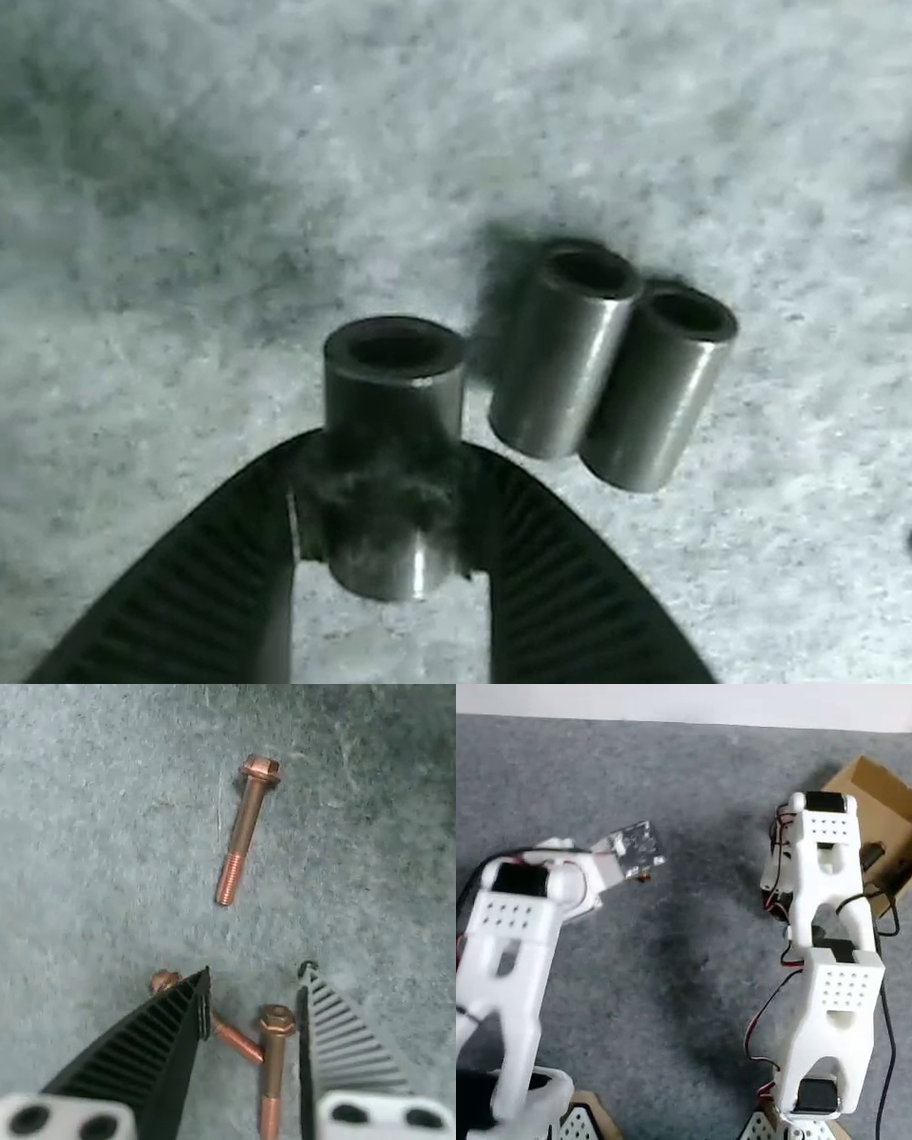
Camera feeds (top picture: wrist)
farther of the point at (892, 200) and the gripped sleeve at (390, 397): The point at (892, 200)
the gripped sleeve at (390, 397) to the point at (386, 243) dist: 4cm
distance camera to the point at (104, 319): 14cm
